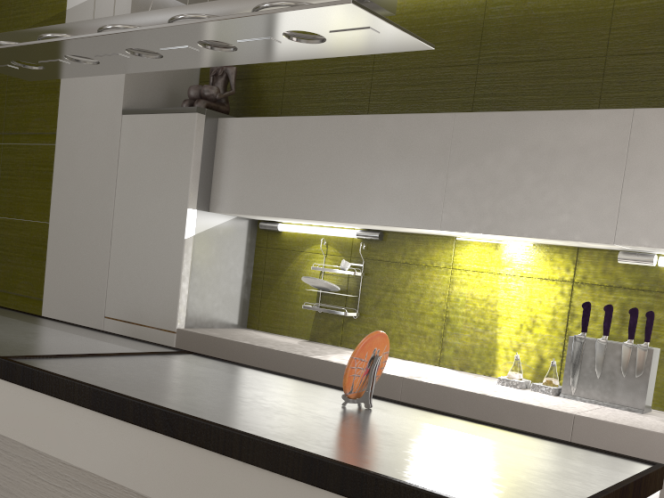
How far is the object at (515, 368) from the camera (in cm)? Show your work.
Endpoints: (517, 352), (521, 380)
Real size ≈ 10.5 cm
Apparent size = √((521 - 517)² + (380 - 352)²) = 28 px
Focal length ≈ 790 px
Distance from the camera = focal length × real size / apparent size = 790 × 10.5 / 28 = 296.2 cm
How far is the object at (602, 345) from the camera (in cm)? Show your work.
Endpoints: (609, 304), (596, 377)
Real size ≈ 25.7 cm
Apparent size = √((609 - 596)² + (377 - 304)²) = 74 px
Distance from the camera = focal length × real size / apparent size = 790 × 25.7 / 74 = 274.4 cm
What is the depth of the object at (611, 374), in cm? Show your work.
Endpoints: (564, 367), (655, 381)
Real size ≈ 32.3 cm
Apparent size = √((655 - 564)² + (381 - 367)²) = 92 px
Distance from the camera = focal length × real size / apparent size = 790 × 32.3 / 92 = 277.4 cm
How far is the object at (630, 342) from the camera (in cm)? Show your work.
Endpoints: (635, 307), (622, 374)
Real size ≈ 23.4 cm
Apparent size = √((635 - 622)² + (374 - 307)²) = 68 px
Distance from the camera = focal length × real size / apparent size = 790 × 23.4 / 68 = 271.9 cm
